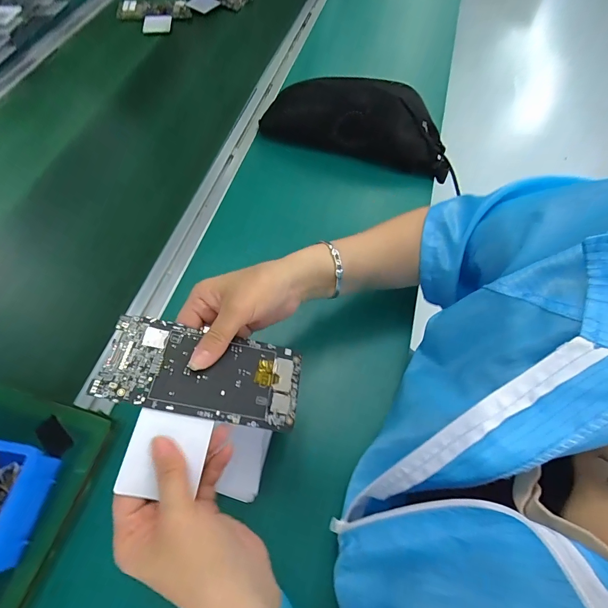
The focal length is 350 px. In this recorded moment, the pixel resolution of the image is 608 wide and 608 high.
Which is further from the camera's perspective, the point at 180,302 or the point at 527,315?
the point at 180,302

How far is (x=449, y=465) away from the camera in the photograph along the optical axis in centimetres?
21.8

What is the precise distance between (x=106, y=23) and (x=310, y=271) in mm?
840

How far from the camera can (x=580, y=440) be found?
0.179 meters

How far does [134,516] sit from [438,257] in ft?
1.100

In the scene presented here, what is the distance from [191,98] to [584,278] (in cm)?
95.0

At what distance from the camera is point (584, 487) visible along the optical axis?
203 mm

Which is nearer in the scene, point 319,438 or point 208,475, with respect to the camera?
point 208,475

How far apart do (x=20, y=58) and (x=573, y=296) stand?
0.969 meters

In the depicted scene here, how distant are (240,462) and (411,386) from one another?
0.187 meters

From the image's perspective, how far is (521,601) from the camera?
0.609 ft

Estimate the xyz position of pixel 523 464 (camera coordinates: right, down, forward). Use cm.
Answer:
(12.0, 8.8, 19.4)

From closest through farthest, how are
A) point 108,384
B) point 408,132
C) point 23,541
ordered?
point 108,384
point 23,541
point 408,132

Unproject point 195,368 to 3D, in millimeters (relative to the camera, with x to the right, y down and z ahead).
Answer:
(-86, 51, 281)

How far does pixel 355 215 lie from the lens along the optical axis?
2.158ft

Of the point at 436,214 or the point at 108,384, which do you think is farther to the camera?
the point at 436,214

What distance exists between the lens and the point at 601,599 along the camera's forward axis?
13.9cm

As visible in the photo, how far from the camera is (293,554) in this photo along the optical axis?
15.19 inches

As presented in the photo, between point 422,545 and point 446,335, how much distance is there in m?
0.174

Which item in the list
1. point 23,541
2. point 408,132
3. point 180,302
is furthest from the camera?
point 180,302

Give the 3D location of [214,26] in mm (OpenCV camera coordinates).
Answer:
(-202, -624, 796)

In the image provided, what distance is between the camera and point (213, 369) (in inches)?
11.48

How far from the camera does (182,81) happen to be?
855 millimetres
